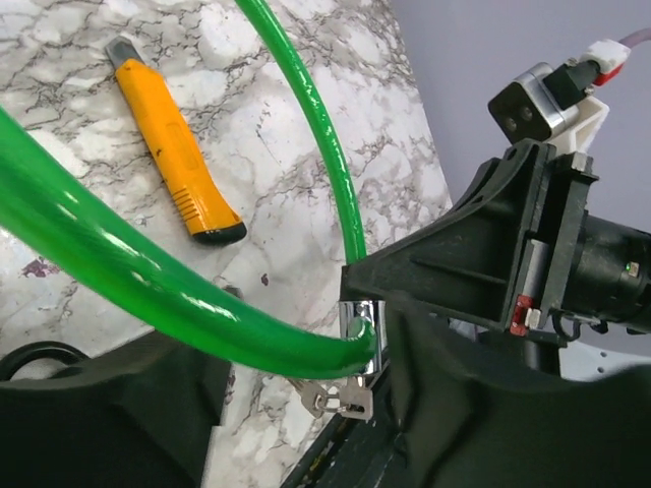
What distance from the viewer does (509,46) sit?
1.881 ft

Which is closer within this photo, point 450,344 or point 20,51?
point 450,344

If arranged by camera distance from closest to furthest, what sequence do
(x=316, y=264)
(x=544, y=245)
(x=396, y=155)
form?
(x=544, y=245), (x=316, y=264), (x=396, y=155)

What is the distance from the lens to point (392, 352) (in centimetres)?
12.8

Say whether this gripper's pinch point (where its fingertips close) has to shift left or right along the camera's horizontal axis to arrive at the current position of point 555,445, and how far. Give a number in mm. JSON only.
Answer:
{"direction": "right", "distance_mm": 32}

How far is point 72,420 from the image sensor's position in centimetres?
5.1

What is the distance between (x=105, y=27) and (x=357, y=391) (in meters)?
0.26

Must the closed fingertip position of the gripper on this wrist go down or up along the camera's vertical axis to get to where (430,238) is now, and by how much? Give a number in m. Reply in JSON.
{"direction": "up", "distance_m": 0.024}

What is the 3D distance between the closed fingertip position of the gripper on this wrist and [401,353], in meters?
0.05

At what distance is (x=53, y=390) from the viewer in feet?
0.16

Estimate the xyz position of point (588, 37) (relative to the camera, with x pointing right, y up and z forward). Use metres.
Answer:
(0.346, 0.283, 0.526)

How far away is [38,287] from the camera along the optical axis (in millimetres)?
194

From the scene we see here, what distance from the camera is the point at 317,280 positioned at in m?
0.36

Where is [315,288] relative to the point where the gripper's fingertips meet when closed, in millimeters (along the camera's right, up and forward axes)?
(-5, -17, 211)

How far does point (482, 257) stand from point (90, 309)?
8.28 inches

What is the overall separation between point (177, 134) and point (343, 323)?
0.15 metres

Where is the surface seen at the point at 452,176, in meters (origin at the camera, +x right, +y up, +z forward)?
(0.211, 0.124, 0.681)

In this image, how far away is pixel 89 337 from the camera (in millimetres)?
208

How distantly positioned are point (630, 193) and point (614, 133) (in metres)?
0.09

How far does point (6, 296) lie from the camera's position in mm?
184

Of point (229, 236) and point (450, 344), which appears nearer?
point (450, 344)

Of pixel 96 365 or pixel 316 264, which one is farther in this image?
pixel 316 264

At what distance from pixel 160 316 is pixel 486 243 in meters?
0.18

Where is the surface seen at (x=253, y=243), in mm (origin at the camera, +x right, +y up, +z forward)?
(-58, 4, 310)

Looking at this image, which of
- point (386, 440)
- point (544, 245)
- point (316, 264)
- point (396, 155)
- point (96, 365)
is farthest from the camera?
point (396, 155)

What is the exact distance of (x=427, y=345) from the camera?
9.0cm

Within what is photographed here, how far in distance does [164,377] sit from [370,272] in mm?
137
